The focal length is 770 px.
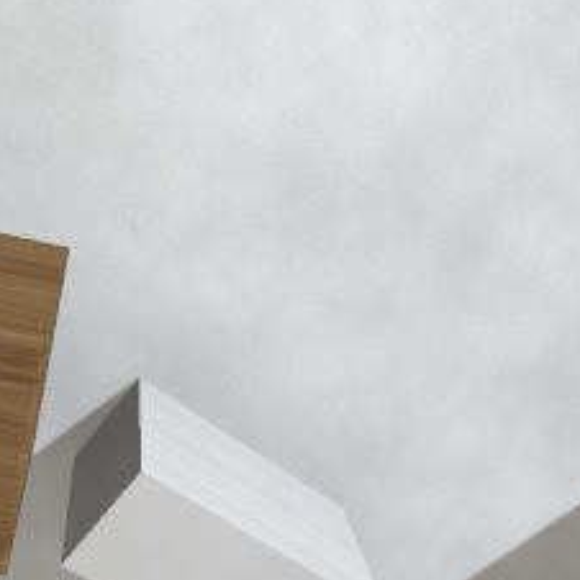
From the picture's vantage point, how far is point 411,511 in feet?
0.813

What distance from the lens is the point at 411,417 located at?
0.235 m

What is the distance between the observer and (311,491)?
0.770 ft

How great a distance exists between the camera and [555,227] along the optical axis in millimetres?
222

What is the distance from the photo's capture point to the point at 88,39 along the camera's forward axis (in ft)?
0.600

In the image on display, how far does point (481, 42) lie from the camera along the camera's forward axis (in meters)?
0.201

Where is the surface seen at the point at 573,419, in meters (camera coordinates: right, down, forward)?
(0.088, 0.041, 0.246)

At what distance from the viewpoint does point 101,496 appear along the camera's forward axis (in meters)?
0.180

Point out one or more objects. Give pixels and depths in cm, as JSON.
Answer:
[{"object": "block", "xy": [216, 540], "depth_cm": 18.0}]

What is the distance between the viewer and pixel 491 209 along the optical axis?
217mm
